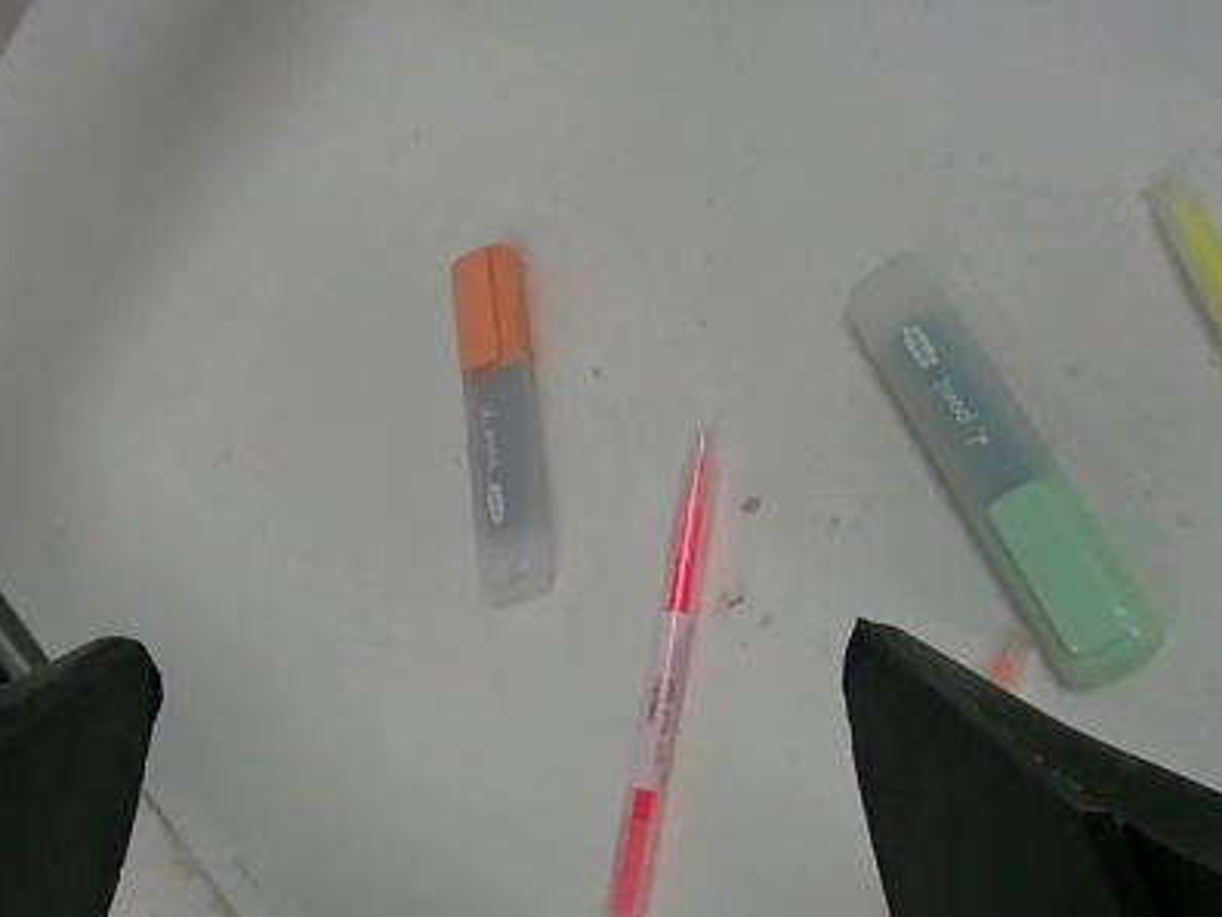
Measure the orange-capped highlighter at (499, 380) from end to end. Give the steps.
Actual span ≈ 11.6 cm
Edge pixels: (487, 248), (520, 599)
Span in pixels = √((520 - 487)² + (599 - 248)²) = 353 px
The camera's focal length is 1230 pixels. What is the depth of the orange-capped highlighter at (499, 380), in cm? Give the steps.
Depth = focal length · actual span / span in pixels = 1230 · 11.6 / 353 = 40.4 cm
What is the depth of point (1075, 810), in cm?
8.7
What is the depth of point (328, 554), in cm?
42.2
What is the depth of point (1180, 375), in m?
0.282
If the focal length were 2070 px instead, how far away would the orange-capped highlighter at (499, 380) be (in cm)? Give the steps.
Depth = focal length · actual span / span in pixels = 2070 · 11.6 / 353 = 68.0 cm
